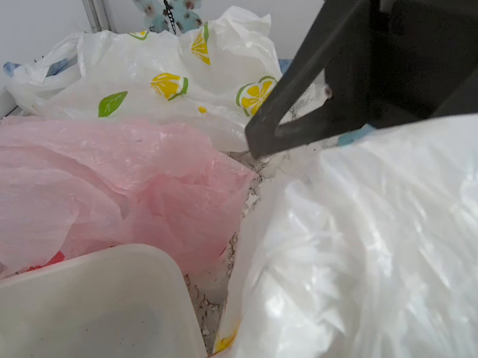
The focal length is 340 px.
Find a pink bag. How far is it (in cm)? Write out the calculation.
Pixel: (80, 188)
Edge pixels: (13, 117), (19, 271)
Apparent span = sqrt((19 - 13)**2 + (271 - 117)**2) = 154 px
True span ~ 11.3 cm
Distance = focal length * true span / apparent span = 340 * 11.3 / 154 = 24.9 cm
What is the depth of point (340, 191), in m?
0.077
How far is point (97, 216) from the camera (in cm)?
28.7
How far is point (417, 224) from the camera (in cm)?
7.2
